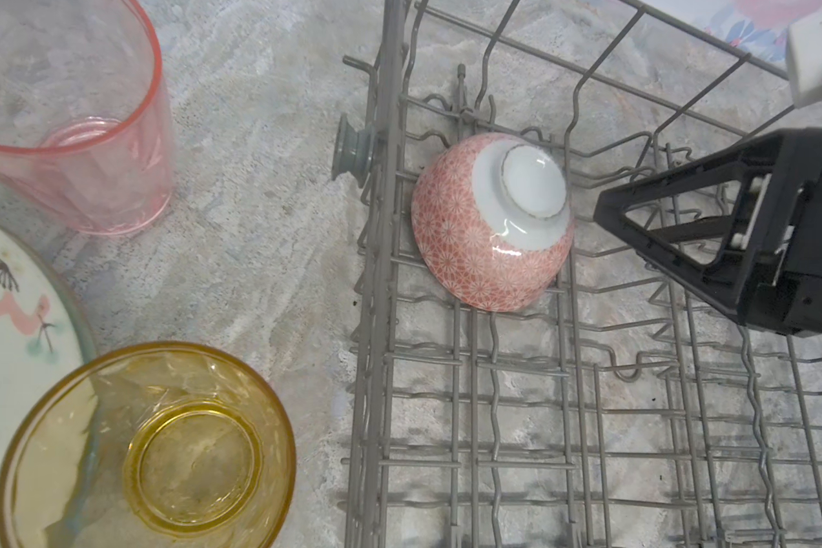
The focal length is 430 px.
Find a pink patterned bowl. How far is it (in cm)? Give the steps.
Pixel: (488, 232)
Edge pixels: (435, 160), (554, 278)
Apparent size = sqrt((554 - 435)**2 + (278 - 160)**2) = 168 px
Real size ~ 10.2 cm
Depth = focal length * real size / apparent size = 430 * 10.2 / 168 = 26.1 cm
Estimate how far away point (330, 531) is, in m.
0.237
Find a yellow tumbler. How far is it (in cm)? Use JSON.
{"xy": [143, 479], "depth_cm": 21.1}
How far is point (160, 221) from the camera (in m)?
0.242
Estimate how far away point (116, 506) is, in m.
0.200
